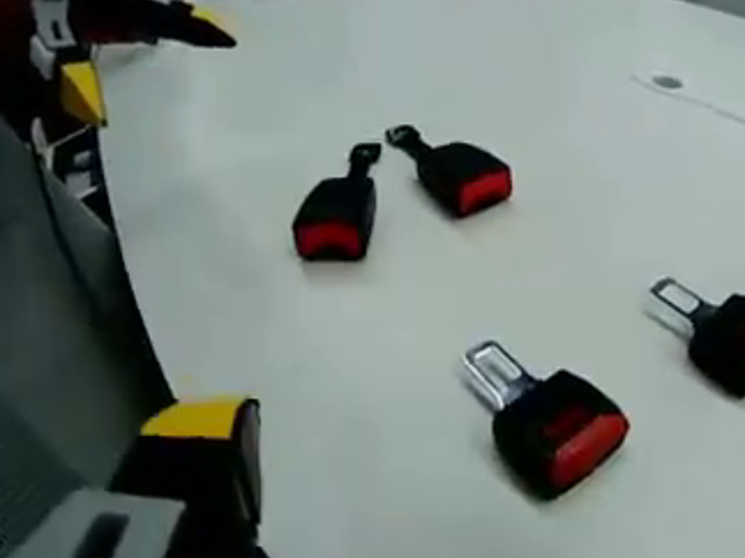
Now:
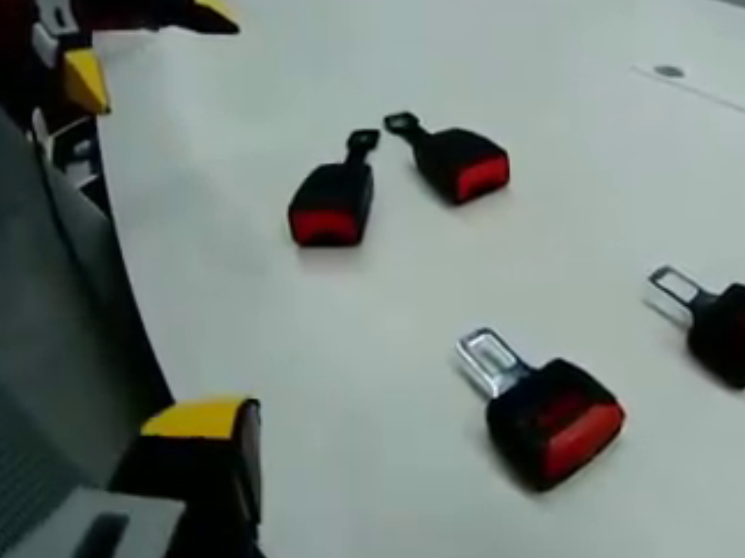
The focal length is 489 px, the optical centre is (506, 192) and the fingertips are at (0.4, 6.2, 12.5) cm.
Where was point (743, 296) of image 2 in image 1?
[743, 306]
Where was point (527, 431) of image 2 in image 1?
[534, 442]
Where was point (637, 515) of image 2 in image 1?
[640, 523]
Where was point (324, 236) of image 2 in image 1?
[328, 249]
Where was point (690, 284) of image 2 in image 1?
[691, 296]
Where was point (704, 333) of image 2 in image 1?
[705, 343]
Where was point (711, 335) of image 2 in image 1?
[712, 346]
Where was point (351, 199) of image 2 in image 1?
[355, 213]
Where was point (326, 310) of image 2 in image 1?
[332, 321]
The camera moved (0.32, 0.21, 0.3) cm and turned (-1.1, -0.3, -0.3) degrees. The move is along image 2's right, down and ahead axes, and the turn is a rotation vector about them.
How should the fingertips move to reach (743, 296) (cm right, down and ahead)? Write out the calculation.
In image 1: (743, 306)
Lens distortion: too large to triangulate
Depth ≈ 24.1 cm
Right of the camera ≈ 13.0 cm
Down from the camera ≈ 5.7 cm
Offset = (right, down, depth) - fingertips = (13.0, 5.7, 24.1) - (0.4, 6.2, 12.5) = (12.6, -0.5, 11.6) cm
Between the fingers? no
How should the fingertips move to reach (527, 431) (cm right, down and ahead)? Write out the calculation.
In image 1: (534, 442)
Lens distortion: too large to triangulate
Depth ≈ 18.4 cm
Right of the camera ≈ 0.9 cm
Down from the camera ≈ 9.9 cm
Offset = (right, down, depth) - fingertips = (0.9, 9.9, 18.4) - (0.4, 6.2, 12.5) = (0.5, 3.7, 5.9) cm
Between the fingers? no
